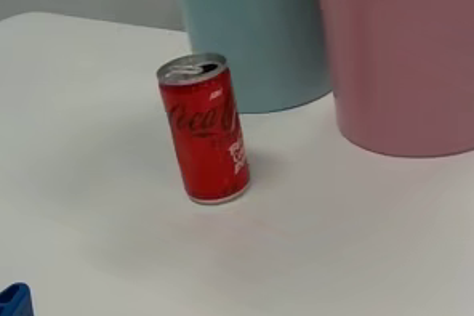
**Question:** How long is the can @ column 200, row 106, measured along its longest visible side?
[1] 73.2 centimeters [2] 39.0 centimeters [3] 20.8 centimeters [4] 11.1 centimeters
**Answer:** 4

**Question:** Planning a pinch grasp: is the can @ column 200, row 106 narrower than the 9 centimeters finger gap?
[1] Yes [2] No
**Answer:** 1

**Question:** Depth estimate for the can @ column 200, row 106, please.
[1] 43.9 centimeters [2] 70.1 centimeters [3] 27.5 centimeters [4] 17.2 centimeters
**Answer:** 1

